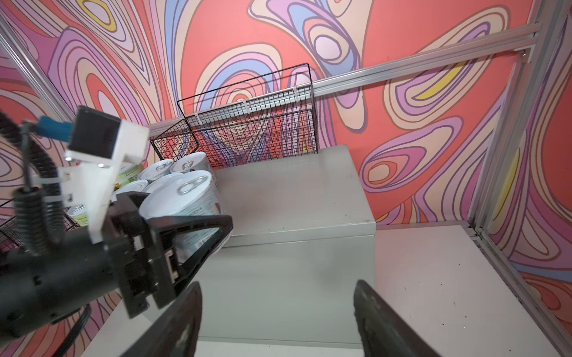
### Tell me how far into the scene the point at (206, 62) sits, measured from the camera. I need it in millimetres.
536 millimeters

### Along the camera's viewing axis, how much farther is the point at (320, 120) than the point at (371, 270) (millimetres)?
266 millimeters

### How far is the point at (46, 303) from me, looking through this camera (millimetres)?
134 millimeters

### I need to know which of the point at (376, 27) and the point at (322, 206) is farther from the camera.
The point at (376, 27)

### depth of the point at (389, 297)
I need it in millimetres.
488 millimeters

### Give the 3D distance separating the point at (322, 206) and the point at (46, 303). I need it in millimetres.
272 millimeters

